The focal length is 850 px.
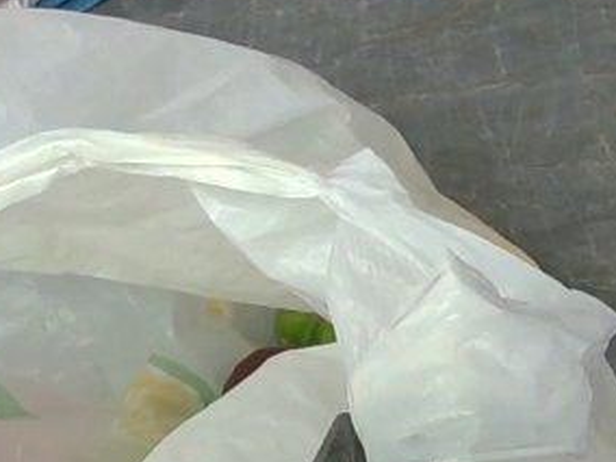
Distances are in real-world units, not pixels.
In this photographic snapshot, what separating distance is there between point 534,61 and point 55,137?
321mm

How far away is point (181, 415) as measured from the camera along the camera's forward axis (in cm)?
39.2

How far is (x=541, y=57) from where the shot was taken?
0.487 meters

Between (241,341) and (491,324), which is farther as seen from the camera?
(241,341)

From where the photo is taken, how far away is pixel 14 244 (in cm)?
30.3

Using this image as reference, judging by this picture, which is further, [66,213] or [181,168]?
[66,213]

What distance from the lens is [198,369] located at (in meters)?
0.393

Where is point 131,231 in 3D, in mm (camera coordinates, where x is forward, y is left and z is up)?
(308, 62, -1)

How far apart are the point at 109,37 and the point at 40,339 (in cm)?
13.1

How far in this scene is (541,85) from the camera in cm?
48.0

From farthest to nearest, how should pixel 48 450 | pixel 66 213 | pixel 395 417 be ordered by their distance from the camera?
1. pixel 48 450
2. pixel 66 213
3. pixel 395 417

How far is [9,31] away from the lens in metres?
0.297

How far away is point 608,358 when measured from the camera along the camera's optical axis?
41.0cm

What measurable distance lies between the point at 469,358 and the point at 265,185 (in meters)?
0.090

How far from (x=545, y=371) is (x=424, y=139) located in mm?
360

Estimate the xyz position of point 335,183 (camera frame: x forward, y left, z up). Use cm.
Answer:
(20.2, -0.7, 1.1)

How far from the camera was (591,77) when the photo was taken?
0.473 meters

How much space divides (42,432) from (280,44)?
0.938 ft

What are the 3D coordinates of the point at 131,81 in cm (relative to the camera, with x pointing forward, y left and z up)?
(31.7, 6.3, 5.3)

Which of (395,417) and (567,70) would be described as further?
(567,70)

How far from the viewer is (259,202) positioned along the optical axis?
23.6 cm

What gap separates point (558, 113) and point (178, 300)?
236 millimetres

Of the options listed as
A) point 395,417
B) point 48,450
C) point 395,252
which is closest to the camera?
point 395,417
